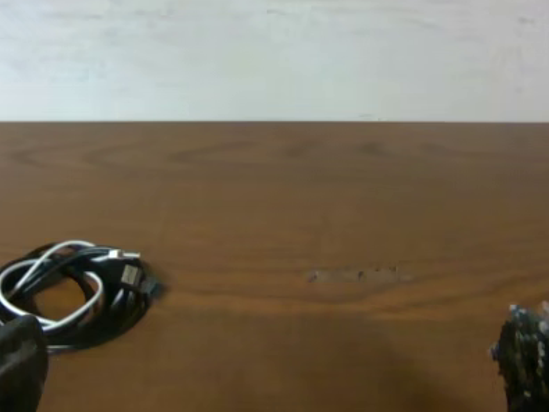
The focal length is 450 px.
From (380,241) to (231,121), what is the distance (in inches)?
11.40

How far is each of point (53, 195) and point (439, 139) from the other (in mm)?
442

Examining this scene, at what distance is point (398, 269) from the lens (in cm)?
35.9

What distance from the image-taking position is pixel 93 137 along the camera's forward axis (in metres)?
0.56

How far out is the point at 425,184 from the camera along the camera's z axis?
46.4 centimetres

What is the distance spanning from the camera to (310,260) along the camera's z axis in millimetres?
367

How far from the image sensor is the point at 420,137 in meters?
0.56

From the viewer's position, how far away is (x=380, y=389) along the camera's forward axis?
0.888 ft

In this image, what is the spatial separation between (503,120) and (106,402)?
55.7 cm

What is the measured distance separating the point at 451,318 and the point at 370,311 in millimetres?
55

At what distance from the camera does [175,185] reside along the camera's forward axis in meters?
0.46

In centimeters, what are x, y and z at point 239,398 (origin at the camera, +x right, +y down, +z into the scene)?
(-2.0, 11.3, 26.5)

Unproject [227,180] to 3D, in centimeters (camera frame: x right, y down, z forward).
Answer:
(-5.0, -2.7, 47.4)

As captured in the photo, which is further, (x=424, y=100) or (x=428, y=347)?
(x=424, y=100)

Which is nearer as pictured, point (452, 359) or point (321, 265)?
point (452, 359)

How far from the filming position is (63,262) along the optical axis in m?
0.33

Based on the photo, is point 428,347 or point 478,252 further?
point 478,252

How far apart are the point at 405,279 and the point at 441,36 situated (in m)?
0.33

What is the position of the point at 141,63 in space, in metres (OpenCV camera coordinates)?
(-0.166, -0.178, 0.554)

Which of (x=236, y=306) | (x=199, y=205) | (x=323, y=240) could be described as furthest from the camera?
(x=199, y=205)

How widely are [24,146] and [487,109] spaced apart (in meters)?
0.58

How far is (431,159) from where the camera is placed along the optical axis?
20.09 inches

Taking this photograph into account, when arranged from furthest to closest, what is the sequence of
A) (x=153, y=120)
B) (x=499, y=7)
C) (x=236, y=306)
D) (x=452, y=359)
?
(x=153, y=120) > (x=499, y=7) > (x=236, y=306) > (x=452, y=359)
